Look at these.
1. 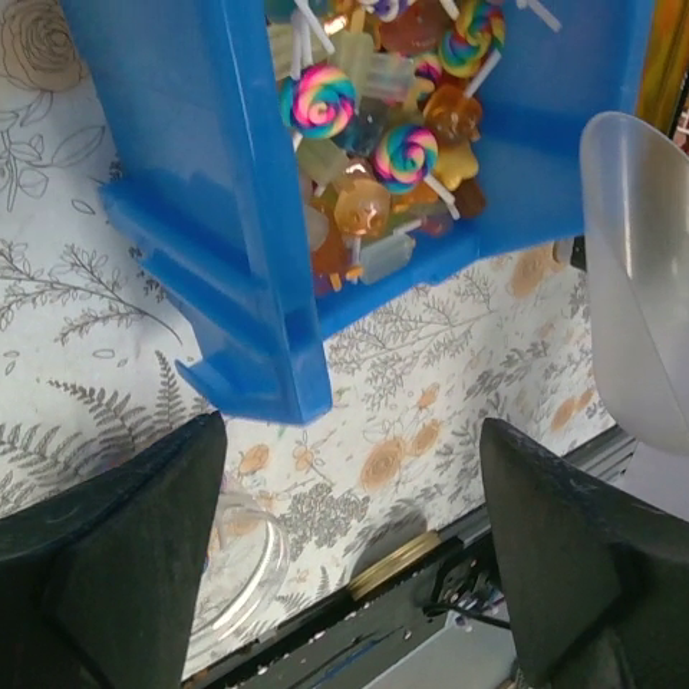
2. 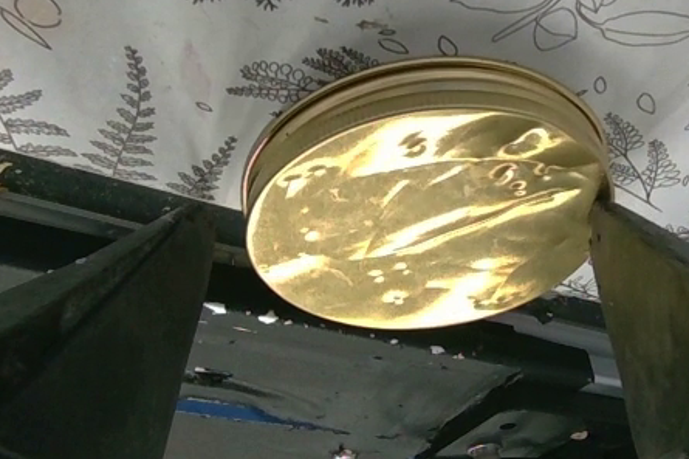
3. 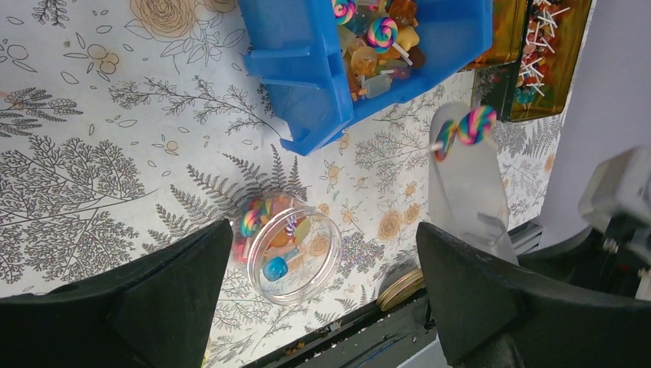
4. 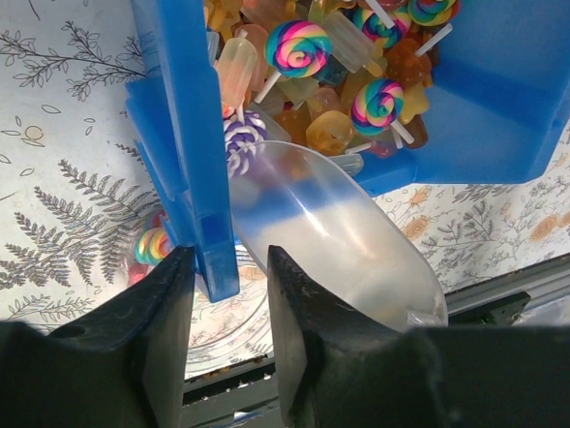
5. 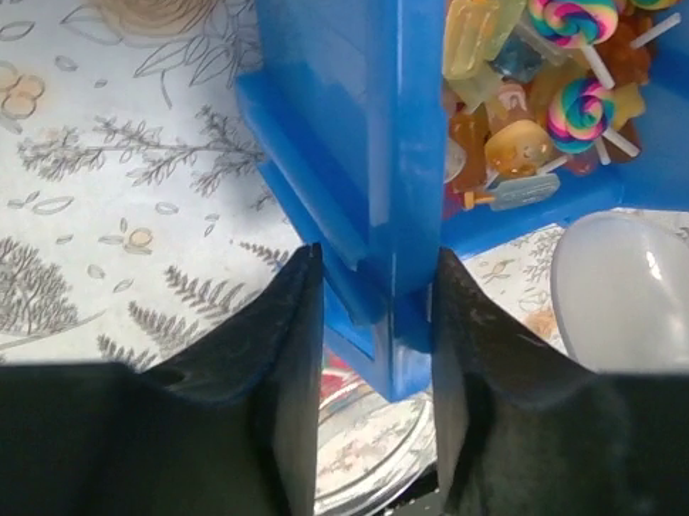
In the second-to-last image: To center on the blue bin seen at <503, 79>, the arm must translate right.
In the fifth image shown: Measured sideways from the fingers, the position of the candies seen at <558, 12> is 5.3 cm to the right.
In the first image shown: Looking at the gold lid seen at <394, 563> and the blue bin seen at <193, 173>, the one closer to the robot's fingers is the blue bin.
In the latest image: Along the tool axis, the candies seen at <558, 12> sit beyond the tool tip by 7.5 cm.
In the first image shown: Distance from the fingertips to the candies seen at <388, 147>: 12.6 cm.
